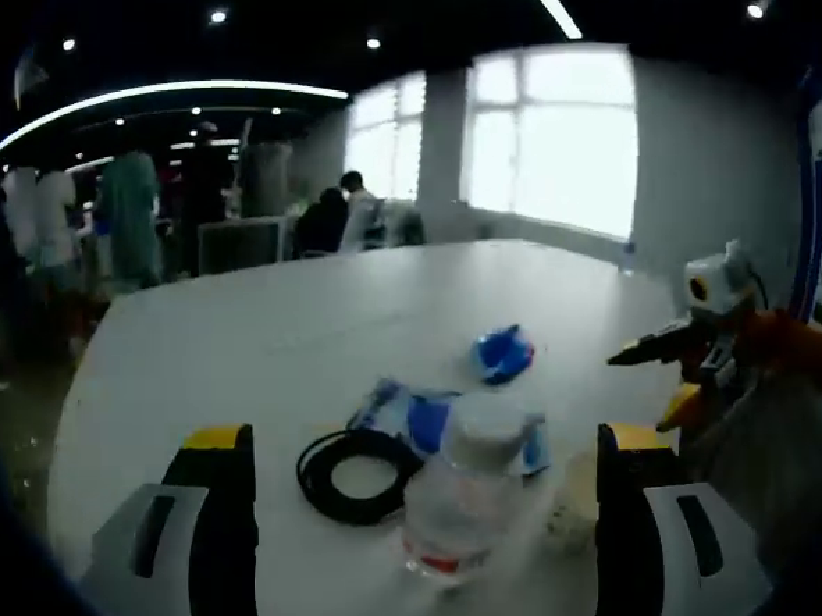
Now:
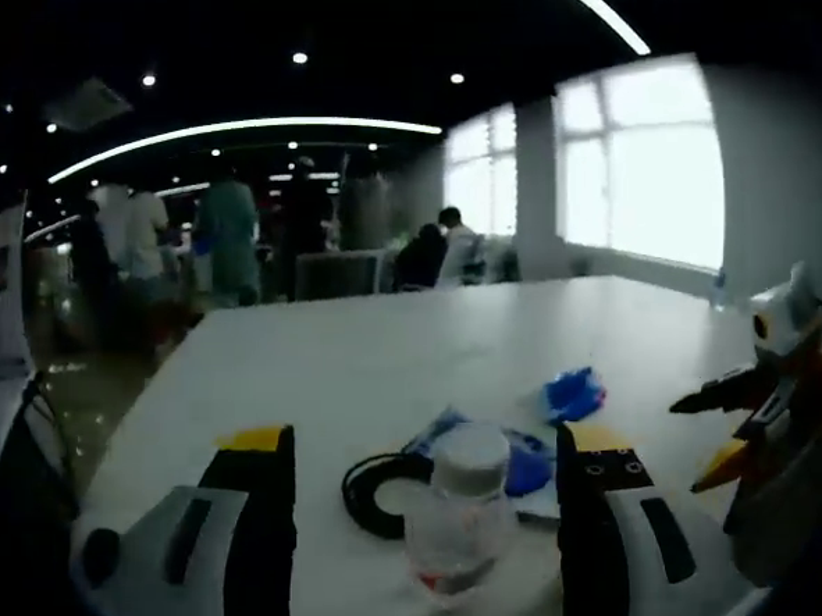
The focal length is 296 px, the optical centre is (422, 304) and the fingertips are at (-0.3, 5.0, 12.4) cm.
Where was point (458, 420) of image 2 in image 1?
[395, 388]
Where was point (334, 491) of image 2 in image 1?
[290, 479]
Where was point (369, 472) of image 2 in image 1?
[322, 454]
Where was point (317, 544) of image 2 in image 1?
[280, 536]
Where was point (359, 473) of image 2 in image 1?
[312, 457]
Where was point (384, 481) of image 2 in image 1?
[339, 462]
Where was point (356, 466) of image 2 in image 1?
[308, 449]
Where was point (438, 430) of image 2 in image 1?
[380, 400]
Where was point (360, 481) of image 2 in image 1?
[315, 465]
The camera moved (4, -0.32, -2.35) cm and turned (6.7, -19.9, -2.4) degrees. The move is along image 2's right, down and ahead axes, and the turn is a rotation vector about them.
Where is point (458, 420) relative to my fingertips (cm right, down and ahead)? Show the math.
Same point in image 1: (395, 388)
Lens distortion: small
Without the rotation = (395, 388) rotated by (-6.7, 19.9, 2.4) degrees = (496, 431)
Disparity in x = 496 − 458 = 38 px
Pixels from centre = 496 − 422 = 74 px
Depth = (focal length × move right − pixels from centre × move ahead) ÷ disparity = (296 × 4 − 74 × (-2.35)) ÷ 38 = (1184 − (-173.9)) ÷ 38 = 1357.9 ÷ 38 = 35.7 cm
Right of the camera ≈ 4.5 cm
Down from the camera ≈ 14.9 cm
Offset = (right, down, depth) − fingertips = (4.5, 14.9, 35.7) − (-0.3, 5.0, 12.4) = (4.8, 9.9, 23.3) cm
Would the fingertips close on that exact spot? no
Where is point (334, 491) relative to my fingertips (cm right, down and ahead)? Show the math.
Same point in image 1: (290, 479)
Lens distortion: too large to triangulate
Estimated depth ≈ 25.5 cm
Right of the camera ≈ -9.3 cm
Down from the camera ≈ 19.7 cm
Offset = (right, down, depth) − fingertips = (-9.3, 19.7, 25.5) − (-0.3, 5.0, 12.4) = (-9.0, 14.7, 13.1) cm
Would the fingertips close on that exact spot? no
